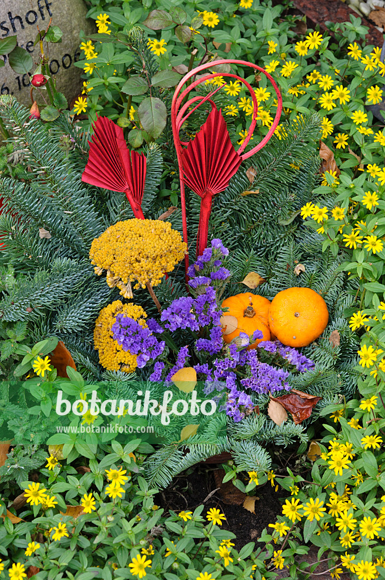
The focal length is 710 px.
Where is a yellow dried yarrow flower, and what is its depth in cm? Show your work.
Location: (138, 252)
Edges: (92, 260), (185, 244)
Apparent span = √((185 − 92)² + (260 − 244)²) = 94 px
True span ≈ 10.3 cm
Distance = focal length × true span ÷ apparent span = 710 × 10.3 ÷ 94 = 77.8 cm
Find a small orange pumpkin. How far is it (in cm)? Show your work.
Location: (297, 316)
Edges: (274, 334), (321, 297)
Apparent span = √((321 − 274)² + (334 − 297)²) = 60 px
True span ≈ 7.2 cm
Distance = focal length × true span ÷ apparent span = 710 × 7.2 ÷ 60 = 85.2 cm
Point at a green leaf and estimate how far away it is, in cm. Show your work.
Location: (152, 115)
Edges: (149, 97), (155, 138)
Apparent span = √((155 − 149)² + (138 − 97)²) = 41 px
True span ≈ 4.9 cm
Distance = focal length × true span ÷ apparent span = 710 × 4.9 ÷ 41 = 84.9 cm
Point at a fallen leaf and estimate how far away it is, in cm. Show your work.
Location: (297, 404)
Edges: (270, 399), (312, 407)
Apparent span = √((312 − 270)² + (407 − 399)²) = 43 px
True span ≈ 4.9 cm
Distance = focal length × true span ÷ apparent span = 710 × 4.9 ÷ 43 = 80.9 cm
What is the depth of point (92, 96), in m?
1.028
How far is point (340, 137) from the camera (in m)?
1.008
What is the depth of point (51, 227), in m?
0.878
